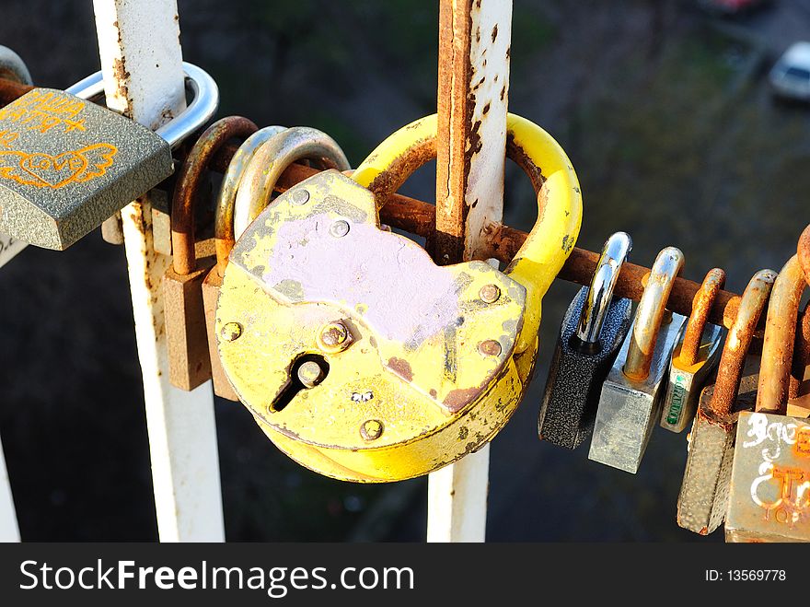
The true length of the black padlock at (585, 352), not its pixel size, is 0.076 m.
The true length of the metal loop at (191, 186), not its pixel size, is 0.059 m.
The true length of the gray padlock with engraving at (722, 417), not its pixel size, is 0.086 m.
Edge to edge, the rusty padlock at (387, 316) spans 0.100 m.
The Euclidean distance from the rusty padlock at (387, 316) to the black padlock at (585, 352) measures 0.084 m.
